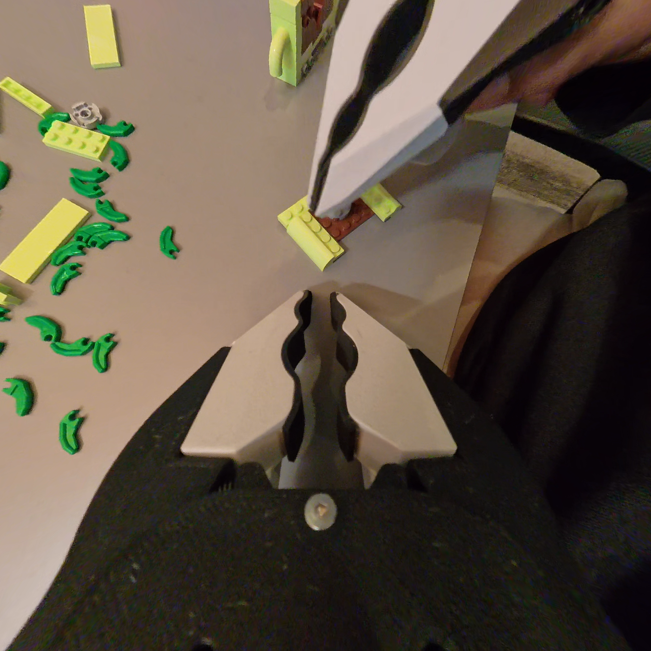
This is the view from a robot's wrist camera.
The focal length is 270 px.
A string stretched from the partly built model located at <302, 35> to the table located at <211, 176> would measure 10.0 centimeters.
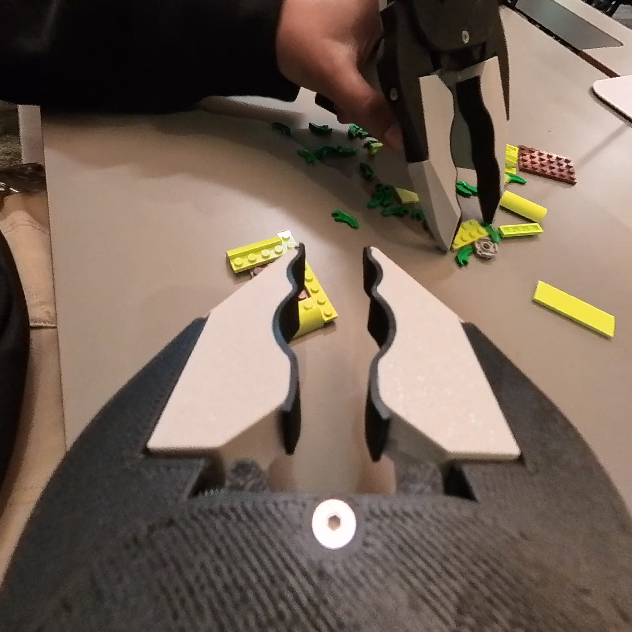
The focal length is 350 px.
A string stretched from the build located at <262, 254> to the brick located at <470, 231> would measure 14.1 centimeters.
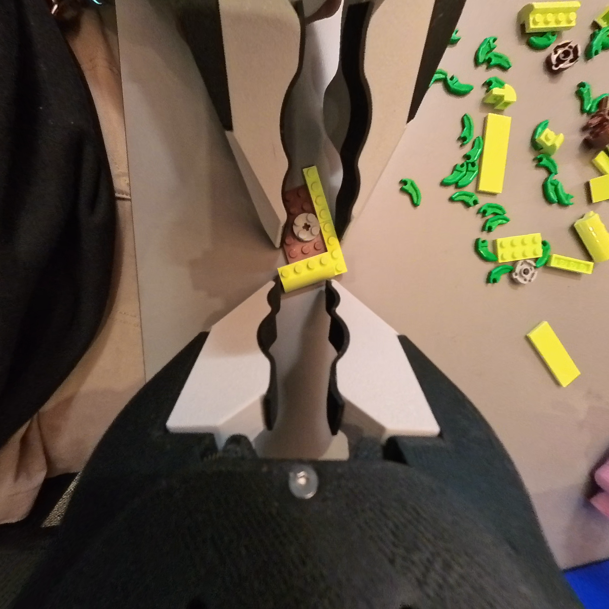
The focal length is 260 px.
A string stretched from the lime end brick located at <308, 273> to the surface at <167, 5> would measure 16.5 centimeters.
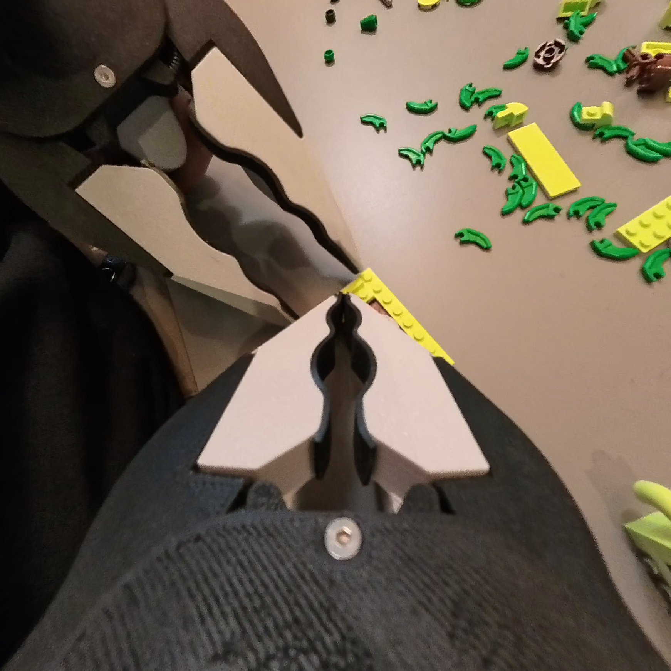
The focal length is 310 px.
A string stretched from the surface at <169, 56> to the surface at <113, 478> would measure 16.8 centimeters.
